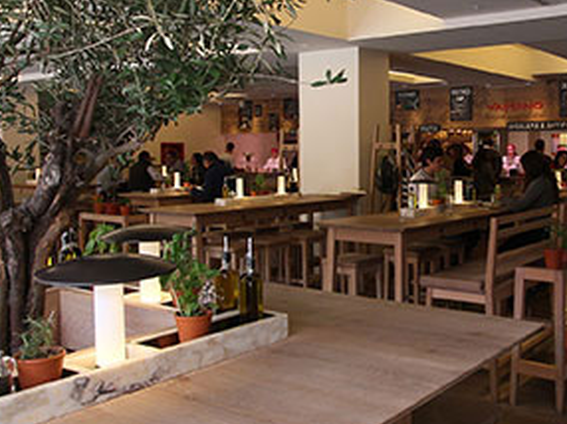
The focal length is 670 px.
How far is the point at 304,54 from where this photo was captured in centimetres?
873

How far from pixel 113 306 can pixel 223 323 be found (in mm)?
403

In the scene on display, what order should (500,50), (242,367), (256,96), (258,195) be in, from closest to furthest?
1. (242,367)
2. (258,195)
3. (500,50)
4. (256,96)

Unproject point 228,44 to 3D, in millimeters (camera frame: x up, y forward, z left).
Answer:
(445, 1785, 137)

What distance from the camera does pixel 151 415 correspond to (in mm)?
1645

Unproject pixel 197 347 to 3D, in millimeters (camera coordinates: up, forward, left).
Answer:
(-370, 1938, 226)

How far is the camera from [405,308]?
8.35ft

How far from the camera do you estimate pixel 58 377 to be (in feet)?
5.65

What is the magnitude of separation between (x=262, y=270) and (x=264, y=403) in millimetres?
5266

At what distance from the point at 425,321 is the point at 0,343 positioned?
128 centimetres

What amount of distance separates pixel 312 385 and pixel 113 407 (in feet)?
1.56

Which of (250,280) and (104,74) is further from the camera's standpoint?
(250,280)

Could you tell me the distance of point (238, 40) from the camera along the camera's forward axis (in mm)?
1850

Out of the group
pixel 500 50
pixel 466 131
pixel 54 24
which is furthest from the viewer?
pixel 466 131

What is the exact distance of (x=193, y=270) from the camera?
2002 mm

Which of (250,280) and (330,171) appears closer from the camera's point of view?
(250,280)

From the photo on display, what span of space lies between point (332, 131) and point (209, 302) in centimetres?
692

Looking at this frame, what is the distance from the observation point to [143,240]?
220 centimetres

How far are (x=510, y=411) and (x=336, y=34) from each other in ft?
16.6

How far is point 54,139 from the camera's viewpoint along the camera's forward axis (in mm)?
1924

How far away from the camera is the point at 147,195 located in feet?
29.7

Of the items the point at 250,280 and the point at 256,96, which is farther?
the point at 256,96

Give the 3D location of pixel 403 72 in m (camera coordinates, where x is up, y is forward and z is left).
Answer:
(2.54, 11.83, -2.19)
